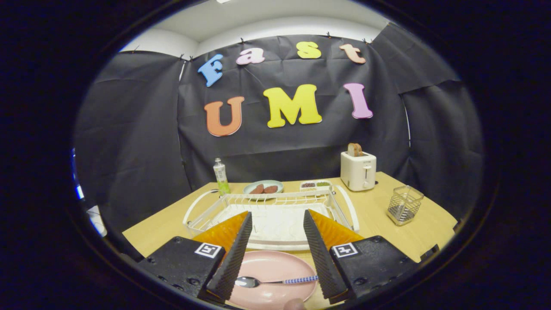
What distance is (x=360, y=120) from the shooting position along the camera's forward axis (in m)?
0.798

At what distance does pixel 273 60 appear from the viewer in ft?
2.528

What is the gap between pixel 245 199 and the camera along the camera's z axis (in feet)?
1.983

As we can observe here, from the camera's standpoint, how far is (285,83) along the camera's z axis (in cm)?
80.0

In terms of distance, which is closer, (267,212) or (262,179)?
(267,212)

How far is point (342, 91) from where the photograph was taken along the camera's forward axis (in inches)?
30.72

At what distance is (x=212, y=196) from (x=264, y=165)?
0.393 meters

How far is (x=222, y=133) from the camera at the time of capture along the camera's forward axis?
34.32 inches

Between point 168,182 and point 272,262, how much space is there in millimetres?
932

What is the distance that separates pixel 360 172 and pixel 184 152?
1152 mm

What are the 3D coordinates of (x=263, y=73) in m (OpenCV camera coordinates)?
(-0.114, -0.683, 0.791)

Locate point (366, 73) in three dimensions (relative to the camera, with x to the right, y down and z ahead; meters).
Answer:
(0.689, -0.777, 0.713)

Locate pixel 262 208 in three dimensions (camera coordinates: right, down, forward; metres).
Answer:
(-0.064, 0.215, 0.497)

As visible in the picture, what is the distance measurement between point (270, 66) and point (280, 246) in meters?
1.125

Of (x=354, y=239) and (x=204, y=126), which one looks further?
(x=204, y=126)

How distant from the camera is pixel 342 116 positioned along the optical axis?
2.617 ft

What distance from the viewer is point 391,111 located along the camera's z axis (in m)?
0.734

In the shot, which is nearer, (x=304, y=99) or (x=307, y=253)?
(x=307, y=253)

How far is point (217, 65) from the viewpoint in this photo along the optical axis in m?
0.781

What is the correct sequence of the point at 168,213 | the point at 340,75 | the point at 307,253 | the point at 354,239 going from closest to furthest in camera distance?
the point at 354,239
the point at 307,253
the point at 168,213
the point at 340,75

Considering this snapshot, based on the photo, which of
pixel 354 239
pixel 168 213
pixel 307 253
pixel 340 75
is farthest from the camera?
pixel 340 75

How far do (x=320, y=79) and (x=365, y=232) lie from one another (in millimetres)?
1006

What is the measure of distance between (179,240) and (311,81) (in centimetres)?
103.2
